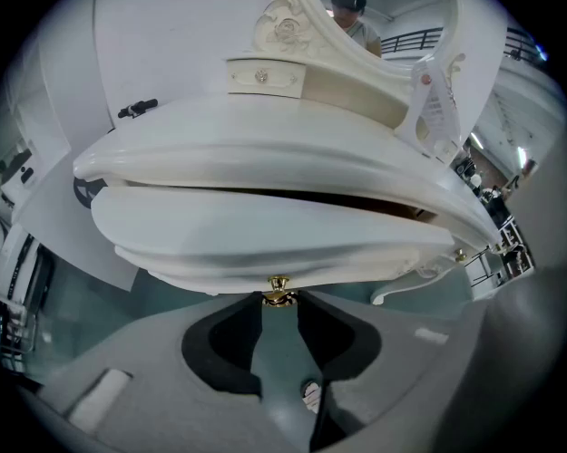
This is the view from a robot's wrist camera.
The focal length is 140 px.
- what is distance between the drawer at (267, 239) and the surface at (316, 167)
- 59 mm
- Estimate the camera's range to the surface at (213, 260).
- 101 mm
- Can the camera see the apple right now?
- No
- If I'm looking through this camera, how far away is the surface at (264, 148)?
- 85 mm
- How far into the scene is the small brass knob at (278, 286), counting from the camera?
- 114 mm
